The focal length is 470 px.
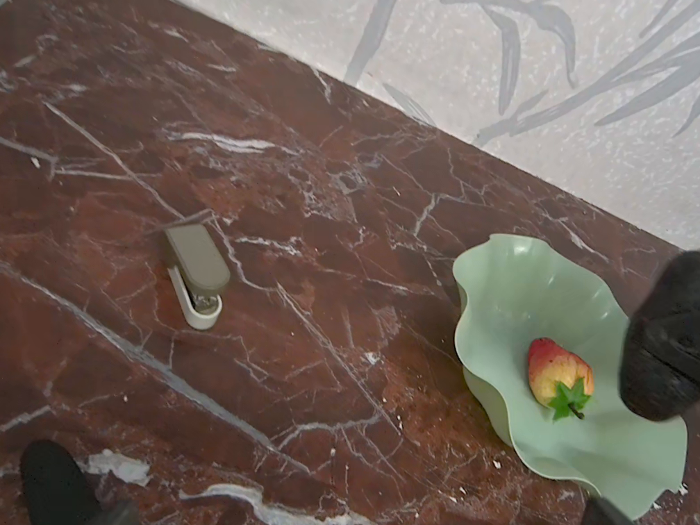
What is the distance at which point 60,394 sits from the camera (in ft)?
0.867

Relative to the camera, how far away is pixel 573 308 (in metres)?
0.455

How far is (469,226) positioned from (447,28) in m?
0.237

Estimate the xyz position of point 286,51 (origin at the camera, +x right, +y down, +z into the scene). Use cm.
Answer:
(-8.2, -25.5, 60.4)

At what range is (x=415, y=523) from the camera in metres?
0.308

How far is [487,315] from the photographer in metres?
0.436

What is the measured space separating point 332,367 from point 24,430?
0.610ft

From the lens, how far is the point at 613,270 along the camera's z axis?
61.5 cm

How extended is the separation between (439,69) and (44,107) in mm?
447

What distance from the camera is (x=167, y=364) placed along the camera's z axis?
0.980 feet

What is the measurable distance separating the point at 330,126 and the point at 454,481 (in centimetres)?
35.8

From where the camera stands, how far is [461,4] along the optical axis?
555mm

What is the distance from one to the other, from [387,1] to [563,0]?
0.208m

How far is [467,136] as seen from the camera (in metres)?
0.674

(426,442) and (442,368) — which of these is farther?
(442,368)

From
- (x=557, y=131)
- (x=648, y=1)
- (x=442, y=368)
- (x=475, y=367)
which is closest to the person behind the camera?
(x=475, y=367)

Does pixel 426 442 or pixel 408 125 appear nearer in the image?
pixel 426 442

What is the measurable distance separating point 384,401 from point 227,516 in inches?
5.21

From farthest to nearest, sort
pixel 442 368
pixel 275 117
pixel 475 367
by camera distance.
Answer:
pixel 275 117, pixel 442 368, pixel 475 367

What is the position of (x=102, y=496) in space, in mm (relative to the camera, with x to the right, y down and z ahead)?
(-128, 114, 246)

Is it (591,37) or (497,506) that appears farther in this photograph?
(591,37)

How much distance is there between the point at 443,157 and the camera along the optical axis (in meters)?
0.590

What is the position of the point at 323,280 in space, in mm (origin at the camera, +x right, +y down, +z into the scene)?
(-21, 14, 391)
